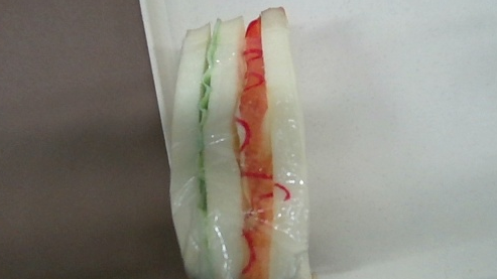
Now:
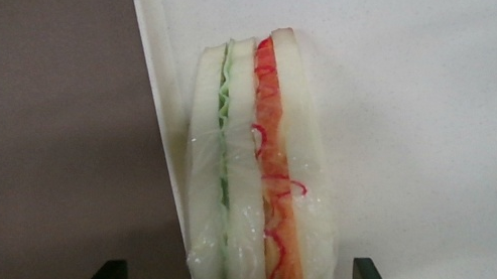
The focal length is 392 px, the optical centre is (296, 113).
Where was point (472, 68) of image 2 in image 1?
[443, 64]
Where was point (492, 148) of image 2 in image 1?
[459, 136]
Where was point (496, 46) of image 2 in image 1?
[465, 45]
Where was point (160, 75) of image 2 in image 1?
[161, 63]
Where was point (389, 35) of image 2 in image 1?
[370, 33]
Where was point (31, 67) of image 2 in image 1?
[40, 53]
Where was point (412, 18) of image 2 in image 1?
[391, 18]
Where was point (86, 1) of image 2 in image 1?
out of view
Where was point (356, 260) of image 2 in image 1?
on the gripper
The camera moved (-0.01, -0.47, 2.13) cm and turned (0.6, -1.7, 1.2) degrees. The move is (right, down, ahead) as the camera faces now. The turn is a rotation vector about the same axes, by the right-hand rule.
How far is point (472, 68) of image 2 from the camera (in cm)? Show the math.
Match in image 1: (443, 64)
Lens distortion: small
Corrected for the turn = (443, 64) rotated by (-0.6, 1.7, -1.2) degrees = (455, 64)
Shift in x = 455 - 472 = -17 px
Pixels from centre = 455 - 296 = 159 px
Depth = (focal length * move right - pixels from centre * move ahead) / shift = (392 * (-0.01) - 159 * 2.13) / (-17) = (-3.92 - 338.67) / (-17) = -342.59 / (-17) = 20.2 cm
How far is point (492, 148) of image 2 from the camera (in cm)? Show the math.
Match in image 1: (459, 136)
Lens distortion: small
Corrected for the turn = (459, 136) rotated by (-0.6, 1.7, -1.2) degrees = (473, 137)
Shift in x = 473 - 492 = -19 px
Pixels from centre = 473 - 296 = 177 px
Depth = (focal length * move right - pixels from centre * move ahead) / shift = (392 * (-0.01) - 177 * 2.13) / (-19) = (-3.92 - 377.01) / (-19) = -380.93 / (-19) = 20.0 cm
